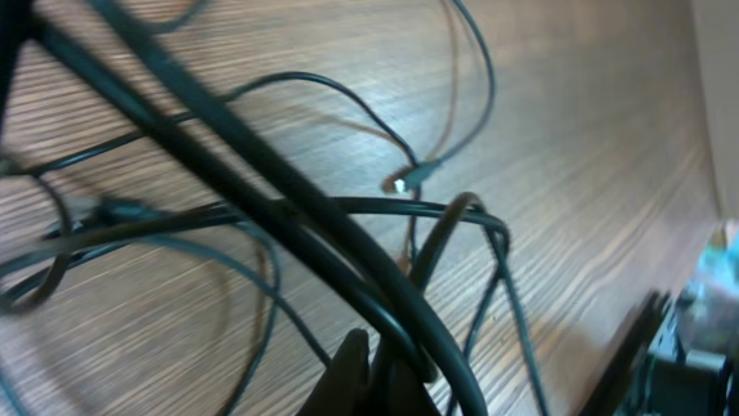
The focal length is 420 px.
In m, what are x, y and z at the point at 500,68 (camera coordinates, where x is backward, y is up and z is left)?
(-0.342, 0.115, -0.108)

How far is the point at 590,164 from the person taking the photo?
44.0 cm

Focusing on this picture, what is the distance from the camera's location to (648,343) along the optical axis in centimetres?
46.5

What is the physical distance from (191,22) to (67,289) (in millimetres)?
125

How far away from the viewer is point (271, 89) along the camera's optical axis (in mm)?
215

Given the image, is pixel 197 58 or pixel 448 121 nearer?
pixel 197 58

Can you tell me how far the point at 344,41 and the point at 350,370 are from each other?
214 mm

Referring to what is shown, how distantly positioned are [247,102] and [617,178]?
44.8 cm

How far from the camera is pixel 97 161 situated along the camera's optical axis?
0.551 feet

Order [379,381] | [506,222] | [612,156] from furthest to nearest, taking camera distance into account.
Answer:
[612,156], [506,222], [379,381]

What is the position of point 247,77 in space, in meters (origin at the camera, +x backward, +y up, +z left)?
(-0.208, 0.065, 0.061)

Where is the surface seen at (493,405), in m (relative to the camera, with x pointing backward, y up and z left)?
(-0.324, -0.154, -0.097)

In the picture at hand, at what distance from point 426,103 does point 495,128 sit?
79 millimetres

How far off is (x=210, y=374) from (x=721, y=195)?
949 millimetres

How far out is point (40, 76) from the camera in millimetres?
157

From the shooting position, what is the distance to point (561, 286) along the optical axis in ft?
1.30

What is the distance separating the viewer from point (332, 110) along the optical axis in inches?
9.40

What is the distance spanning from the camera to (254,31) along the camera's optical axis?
21.1 centimetres

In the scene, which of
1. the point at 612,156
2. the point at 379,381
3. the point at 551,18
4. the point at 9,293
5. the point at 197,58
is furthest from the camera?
the point at 612,156

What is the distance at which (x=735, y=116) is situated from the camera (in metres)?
0.71

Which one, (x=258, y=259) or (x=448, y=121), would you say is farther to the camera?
(x=448, y=121)

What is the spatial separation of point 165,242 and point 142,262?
0.039 feet

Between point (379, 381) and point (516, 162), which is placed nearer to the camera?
point (379, 381)
